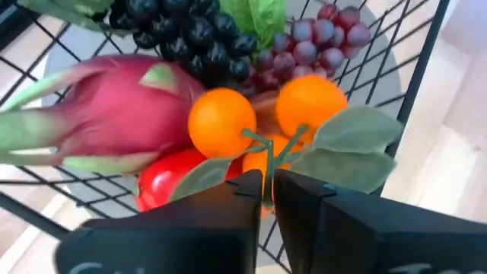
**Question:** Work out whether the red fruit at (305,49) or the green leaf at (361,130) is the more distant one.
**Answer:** red fruit

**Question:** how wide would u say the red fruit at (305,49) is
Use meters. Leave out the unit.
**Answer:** 0.017

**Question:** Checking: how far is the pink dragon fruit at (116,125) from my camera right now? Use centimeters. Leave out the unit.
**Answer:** 12.2

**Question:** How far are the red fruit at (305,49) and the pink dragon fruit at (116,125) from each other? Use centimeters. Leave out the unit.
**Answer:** 13.6

